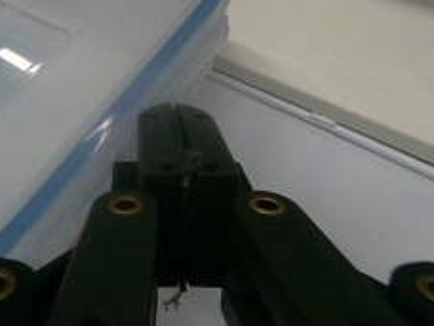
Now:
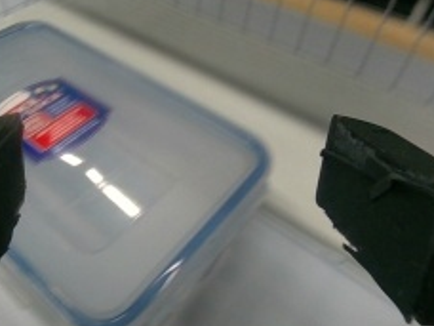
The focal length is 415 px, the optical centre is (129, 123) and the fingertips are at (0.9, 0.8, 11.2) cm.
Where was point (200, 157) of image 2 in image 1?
out of view
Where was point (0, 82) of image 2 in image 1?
out of view
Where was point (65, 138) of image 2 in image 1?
out of view
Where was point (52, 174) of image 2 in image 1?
out of view
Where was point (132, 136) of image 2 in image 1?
out of view
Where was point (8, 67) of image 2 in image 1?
out of view
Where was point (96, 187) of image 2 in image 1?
out of view
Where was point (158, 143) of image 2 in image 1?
out of view
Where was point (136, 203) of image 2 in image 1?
[19, 68]
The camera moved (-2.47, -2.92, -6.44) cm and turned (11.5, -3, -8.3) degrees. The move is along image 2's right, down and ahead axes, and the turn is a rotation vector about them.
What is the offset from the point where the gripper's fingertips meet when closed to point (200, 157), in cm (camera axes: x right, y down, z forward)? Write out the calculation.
Same point in image 1: out of view, so can't triangulate
Estimated depth ≈ 19.1 cm
Right of the camera = (x - centre x) * depth / focal length = (200 - 129) * 19.1 / 415 = 3.3 cm
Down from the camera = (y - centre y) * depth / focal length = (157 - 123) * 19.1 / 415 = 1.6 cm
Offset = (right, down, depth) - fingertips = (3.3, 1.6, 19.1) - (0.9, 0.8, 11.2) = (2.4, 0.8, 7.9) cm
If I closed now, would that point be between the fingertips? no
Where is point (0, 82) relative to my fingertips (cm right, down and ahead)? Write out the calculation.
Same point in image 1: out of view, so can't triangulate
Estimated depth ≈ 23.1 cm
Right of the camera = (x - centre x) * depth / focal length = (0 - 129) * 23.1 / 415 = -7.2 cm
Down from the camera = (y - centre y) * depth / focal length = (82 - 123) * 23.1 / 415 = -2.3 cm
Offset = (right, down, depth) - fingertips = (-7.2, -2.3, 23.1) - (0.9, 0.8, 11.2) = (-8.1, -3.1, 11.9) cm
If I closed now, would that point be between the fingertips? no
